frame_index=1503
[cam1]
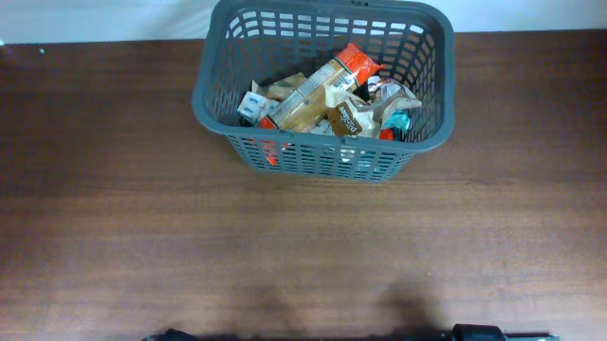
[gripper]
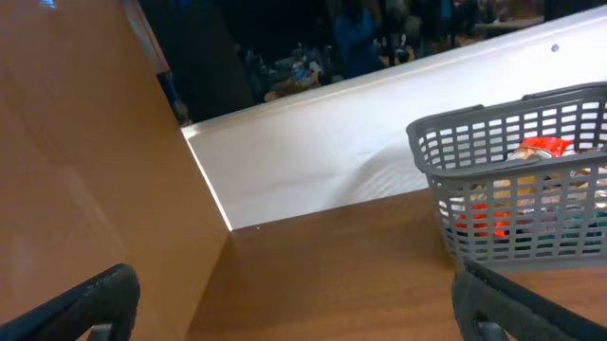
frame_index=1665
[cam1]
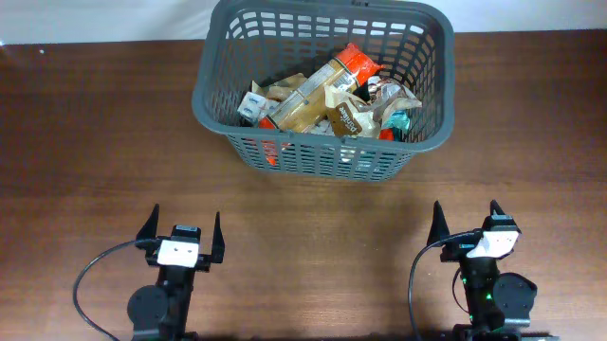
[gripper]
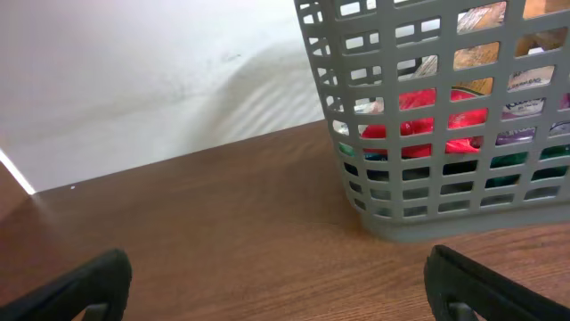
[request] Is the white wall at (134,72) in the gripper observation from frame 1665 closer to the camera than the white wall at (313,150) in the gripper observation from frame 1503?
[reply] Yes.
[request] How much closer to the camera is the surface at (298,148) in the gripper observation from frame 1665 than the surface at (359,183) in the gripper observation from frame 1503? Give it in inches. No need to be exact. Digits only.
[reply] 18
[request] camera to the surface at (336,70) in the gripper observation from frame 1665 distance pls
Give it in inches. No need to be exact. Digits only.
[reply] 8
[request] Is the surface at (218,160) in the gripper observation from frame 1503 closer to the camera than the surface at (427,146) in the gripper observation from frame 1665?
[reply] No.
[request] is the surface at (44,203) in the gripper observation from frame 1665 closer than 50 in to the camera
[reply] Yes.
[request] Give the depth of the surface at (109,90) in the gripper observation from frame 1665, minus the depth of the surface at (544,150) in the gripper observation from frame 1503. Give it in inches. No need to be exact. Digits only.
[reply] -4
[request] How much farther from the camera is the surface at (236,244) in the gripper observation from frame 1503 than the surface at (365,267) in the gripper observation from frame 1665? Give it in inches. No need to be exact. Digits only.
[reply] 28
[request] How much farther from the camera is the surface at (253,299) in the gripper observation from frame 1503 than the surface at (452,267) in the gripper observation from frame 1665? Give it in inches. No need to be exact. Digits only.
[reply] 27
